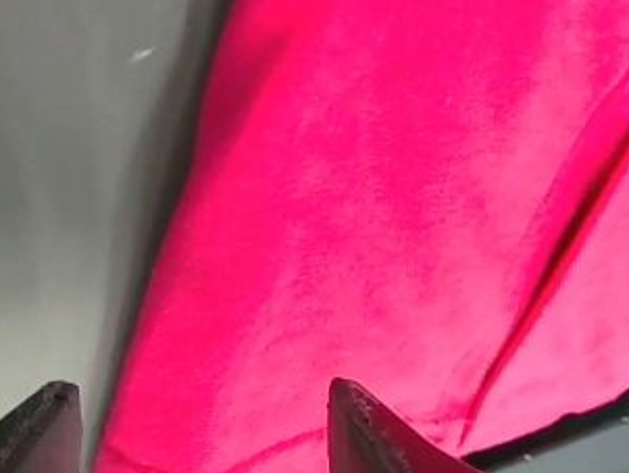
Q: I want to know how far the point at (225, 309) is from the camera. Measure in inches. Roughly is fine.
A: The depth is 7 in.
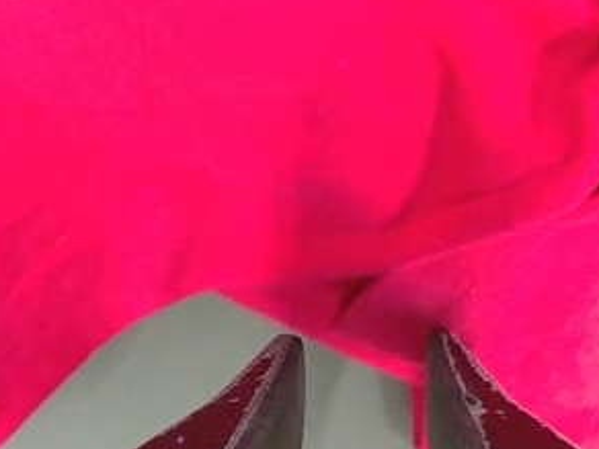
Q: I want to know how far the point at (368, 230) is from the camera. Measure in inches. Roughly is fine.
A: The depth is 5 in.
